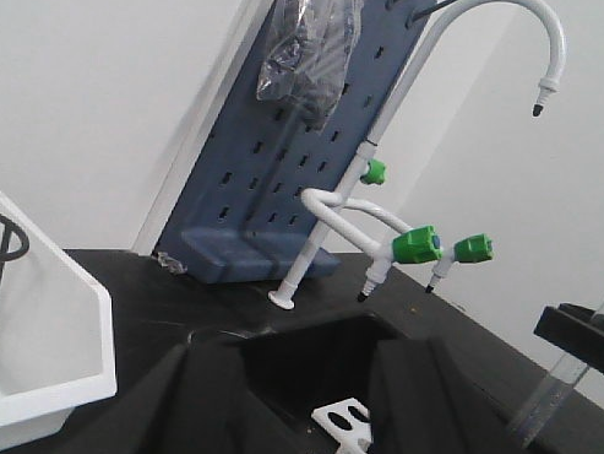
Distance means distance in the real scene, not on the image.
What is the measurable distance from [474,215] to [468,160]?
135 millimetres

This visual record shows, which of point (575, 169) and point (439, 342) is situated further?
point (575, 169)

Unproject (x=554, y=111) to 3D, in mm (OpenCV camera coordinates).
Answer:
(567, -260, 1360)

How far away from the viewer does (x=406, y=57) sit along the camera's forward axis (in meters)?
1.067

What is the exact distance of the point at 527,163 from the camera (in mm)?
1391

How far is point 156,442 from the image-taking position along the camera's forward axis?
3.31 inches

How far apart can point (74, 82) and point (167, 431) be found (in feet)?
1.993

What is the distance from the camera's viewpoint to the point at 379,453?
0.108m

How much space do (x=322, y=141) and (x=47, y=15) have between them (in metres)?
0.521

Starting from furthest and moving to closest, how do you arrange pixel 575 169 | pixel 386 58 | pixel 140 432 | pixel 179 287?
1. pixel 575 169
2. pixel 386 58
3. pixel 179 287
4. pixel 140 432

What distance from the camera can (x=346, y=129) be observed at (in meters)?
1.047

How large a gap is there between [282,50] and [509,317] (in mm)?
948

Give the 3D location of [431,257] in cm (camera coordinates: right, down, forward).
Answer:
(15.3, 3.6, 71.1)

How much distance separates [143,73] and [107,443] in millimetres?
659

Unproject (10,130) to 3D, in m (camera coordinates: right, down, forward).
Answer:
(-0.287, -0.095, 0.601)

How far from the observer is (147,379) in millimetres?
101

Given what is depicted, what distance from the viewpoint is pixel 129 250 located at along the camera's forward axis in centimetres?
82.6

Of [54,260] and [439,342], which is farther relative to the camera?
[54,260]

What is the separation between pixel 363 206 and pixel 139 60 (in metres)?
0.400

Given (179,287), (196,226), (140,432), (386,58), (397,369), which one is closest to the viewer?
(140,432)

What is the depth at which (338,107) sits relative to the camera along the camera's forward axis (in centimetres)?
98.8

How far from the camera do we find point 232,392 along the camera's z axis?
0.327 ft
